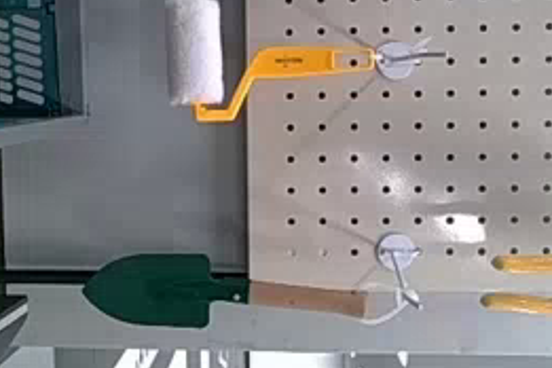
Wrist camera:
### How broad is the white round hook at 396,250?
1.4 in

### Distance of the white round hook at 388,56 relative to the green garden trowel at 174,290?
10.6 in

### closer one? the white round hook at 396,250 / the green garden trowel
the green garden trowel

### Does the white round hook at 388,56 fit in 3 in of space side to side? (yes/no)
yes

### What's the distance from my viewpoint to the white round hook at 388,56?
16.1 in

